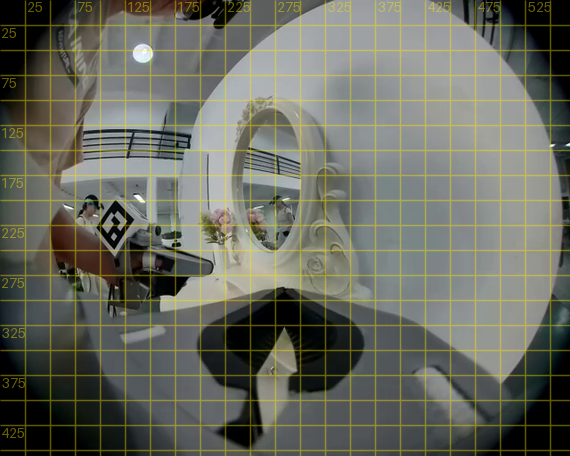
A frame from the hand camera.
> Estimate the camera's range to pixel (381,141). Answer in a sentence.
I'd say 22.7 cm.
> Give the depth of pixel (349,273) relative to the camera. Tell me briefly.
Maybe 26.5 cm.
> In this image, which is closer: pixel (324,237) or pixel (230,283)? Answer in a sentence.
Pixel (324,237) is nearer the lens.
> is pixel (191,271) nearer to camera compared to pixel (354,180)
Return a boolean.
True
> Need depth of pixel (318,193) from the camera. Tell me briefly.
30.4 cm, roughly.
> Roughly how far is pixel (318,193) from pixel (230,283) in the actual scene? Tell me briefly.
Around 57.3 cm, point to point.
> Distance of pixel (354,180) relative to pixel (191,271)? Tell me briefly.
Estimated: 36.1 cm.
